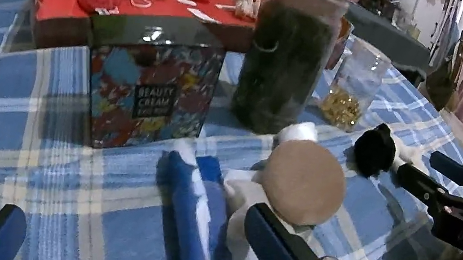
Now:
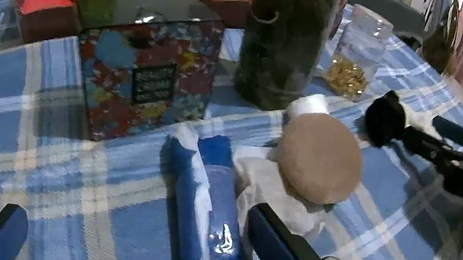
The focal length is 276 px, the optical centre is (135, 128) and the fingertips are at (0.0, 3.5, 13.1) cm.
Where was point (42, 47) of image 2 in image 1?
[53, 54]
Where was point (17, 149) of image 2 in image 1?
[21, 147]
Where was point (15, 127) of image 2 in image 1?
[20, 127]
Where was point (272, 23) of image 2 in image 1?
[272, 52]
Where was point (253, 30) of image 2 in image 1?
[252, 57]
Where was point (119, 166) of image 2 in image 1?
[115, 173]
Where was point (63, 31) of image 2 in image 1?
[75, 40]
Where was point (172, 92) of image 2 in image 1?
[171, 109]
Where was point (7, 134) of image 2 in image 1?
[13, 133]
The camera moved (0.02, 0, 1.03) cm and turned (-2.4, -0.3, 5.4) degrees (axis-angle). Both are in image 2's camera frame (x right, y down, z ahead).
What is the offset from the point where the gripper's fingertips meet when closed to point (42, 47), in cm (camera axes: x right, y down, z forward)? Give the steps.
Match in image 1: (53, 54)
Lens distortion: small
With the camera's turn undone = (53, 54) rotated by (2.4, 0.3, -5.4) degrees = (46, 50)
Shift in x = 46 - 42 = 4 px, too small to triangulate
Depth by eye ≈ 20.1 cm
Right of the camera ≈ -7.3 cm
Down from the camera ≈ -6.4 cm
Offset = (right, down, depth) - fingertips = (-7.3, -6.4, 20.1) - (0.0, 3.5, 13.1) = (-7.3, -9.9, 7.0) cm
Between the fingers? no
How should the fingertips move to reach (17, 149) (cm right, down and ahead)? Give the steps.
Match in image 1: (21, 147)
Lens distortion: small
With the camera's turn undone = (21, 147) rotated by (2.4, 0.3, -5.4) degrees = (25, 146)
Shift in x = 25 - 17 = 8 px, too small to triangulate
Depth by eye ≈ 14.1 cm
Right of the camera ≈ -6.4 cm
Down from the camera ≈ 1.1 cm
Offset = (right, down, depth) - fingertips = (-6.4, 1.1, 14.1) - (0.0, 3.5, 13.1) = (-6.4, -2.4, 1.0) cm
Between the fingers? no
